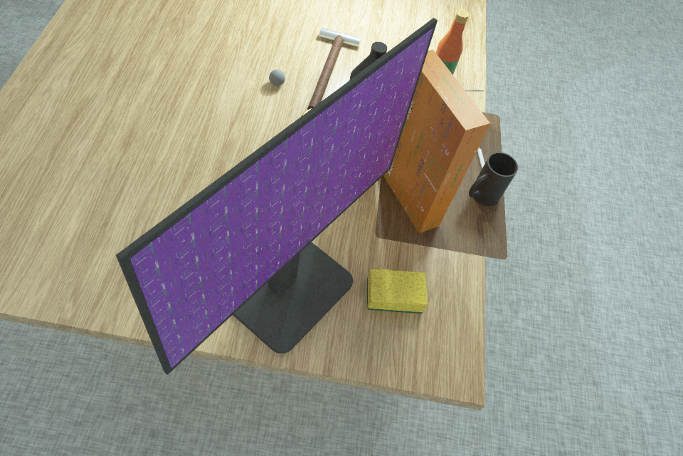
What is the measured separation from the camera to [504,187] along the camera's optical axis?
47.68 inches

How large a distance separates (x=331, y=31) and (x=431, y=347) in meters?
0.886

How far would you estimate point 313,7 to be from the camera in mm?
1574

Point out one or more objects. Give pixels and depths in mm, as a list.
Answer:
- box [435,145]: 1031 mm
- sponge [396,291]: 1068 mm

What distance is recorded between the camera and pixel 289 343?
1014mm

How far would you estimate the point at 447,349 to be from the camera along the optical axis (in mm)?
1059

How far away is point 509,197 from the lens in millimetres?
2074

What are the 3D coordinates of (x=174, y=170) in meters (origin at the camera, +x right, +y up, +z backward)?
(-0.361, 0.124, -1.204)

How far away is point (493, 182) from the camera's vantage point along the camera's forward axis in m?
1.195

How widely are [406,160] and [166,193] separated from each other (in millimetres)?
507

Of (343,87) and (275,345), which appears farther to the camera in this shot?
(275,345)

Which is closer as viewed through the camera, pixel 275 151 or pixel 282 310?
pixel 275 151

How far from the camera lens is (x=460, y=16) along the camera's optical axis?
1.254 meters

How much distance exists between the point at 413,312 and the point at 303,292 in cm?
21.9

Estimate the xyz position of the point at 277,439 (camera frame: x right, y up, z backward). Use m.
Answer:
(-0.172, -0.572, -1.502)

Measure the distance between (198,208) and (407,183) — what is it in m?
0.650

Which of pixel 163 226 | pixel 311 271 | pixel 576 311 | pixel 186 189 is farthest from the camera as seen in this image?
pixel 576 311

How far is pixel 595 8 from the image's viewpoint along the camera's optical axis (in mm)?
2835
